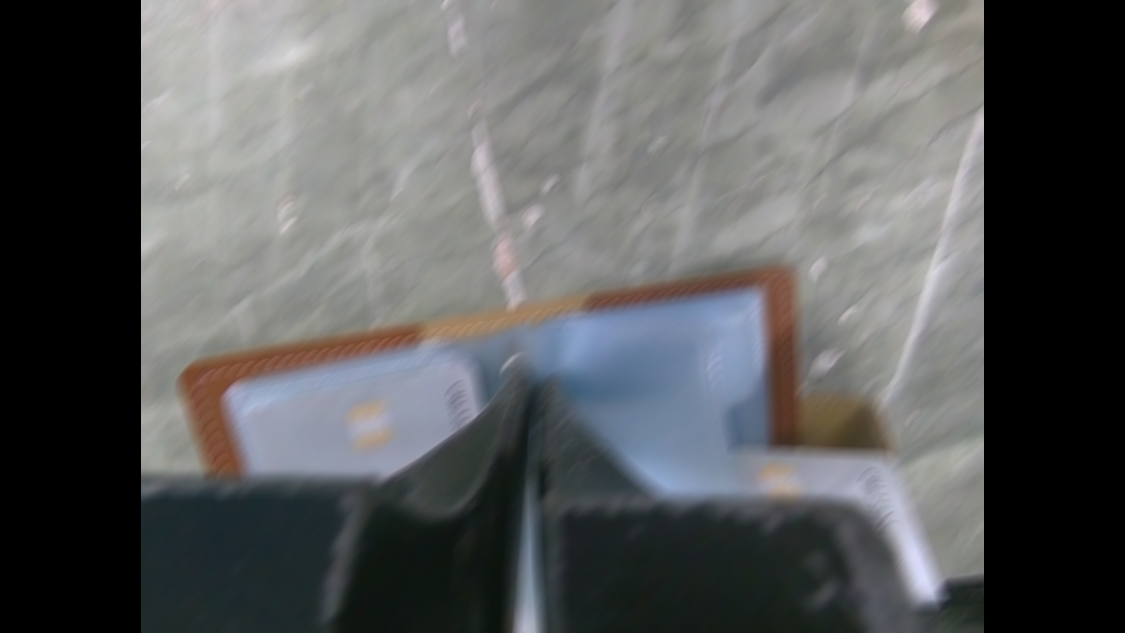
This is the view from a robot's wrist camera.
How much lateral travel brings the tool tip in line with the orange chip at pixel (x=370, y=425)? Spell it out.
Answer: left by four centimetres
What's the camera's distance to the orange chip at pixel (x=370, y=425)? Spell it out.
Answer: fourteen centimetres
